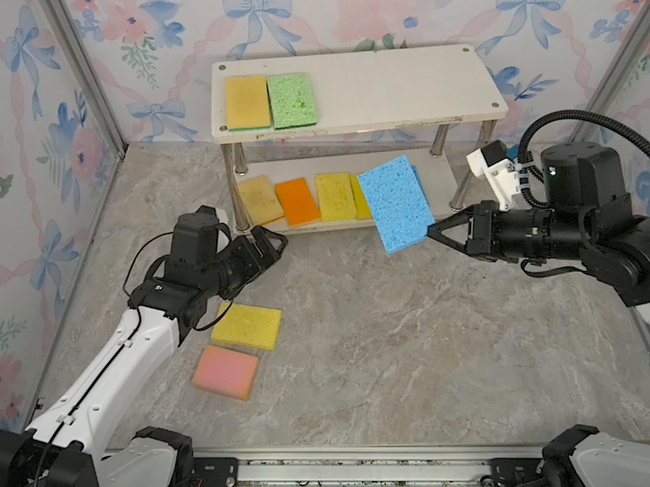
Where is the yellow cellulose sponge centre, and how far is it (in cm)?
(336, 201), 101.9 cm
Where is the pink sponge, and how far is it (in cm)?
(231, 375), 85.4 cm
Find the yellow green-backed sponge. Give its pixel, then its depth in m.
(248, 101), 0.792 m
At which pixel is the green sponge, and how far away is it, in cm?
(291, 96), 79.5 cm
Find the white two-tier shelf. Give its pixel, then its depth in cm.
(277, 99), 78.7 cm
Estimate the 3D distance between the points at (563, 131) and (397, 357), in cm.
76.9
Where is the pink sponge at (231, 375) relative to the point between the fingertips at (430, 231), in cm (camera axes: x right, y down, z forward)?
-30.6, 27.5, 21.7
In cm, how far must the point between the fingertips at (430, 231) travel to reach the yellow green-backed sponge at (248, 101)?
36.9
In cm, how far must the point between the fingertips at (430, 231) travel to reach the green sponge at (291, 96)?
32.9
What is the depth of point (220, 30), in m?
1.019
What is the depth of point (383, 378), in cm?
86.6
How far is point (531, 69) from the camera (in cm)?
109.9
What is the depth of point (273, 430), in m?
0.810
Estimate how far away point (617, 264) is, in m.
0.433
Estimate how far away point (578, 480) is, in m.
0.646
